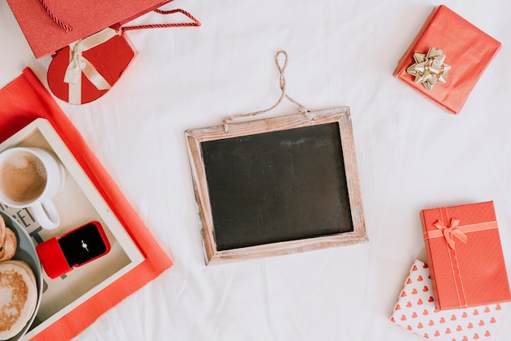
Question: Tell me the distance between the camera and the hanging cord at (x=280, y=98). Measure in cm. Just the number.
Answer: 94.9

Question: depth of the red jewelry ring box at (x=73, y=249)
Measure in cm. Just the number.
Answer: 92.3

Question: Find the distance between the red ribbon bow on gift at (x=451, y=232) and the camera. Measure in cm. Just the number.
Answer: 91.4

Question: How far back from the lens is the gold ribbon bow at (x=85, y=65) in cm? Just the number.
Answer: 92.6

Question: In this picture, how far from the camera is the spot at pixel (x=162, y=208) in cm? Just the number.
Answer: 96.4

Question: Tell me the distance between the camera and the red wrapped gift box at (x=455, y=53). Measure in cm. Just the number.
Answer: 91.8

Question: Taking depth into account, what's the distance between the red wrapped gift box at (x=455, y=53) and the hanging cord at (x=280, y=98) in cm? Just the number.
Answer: 26.6

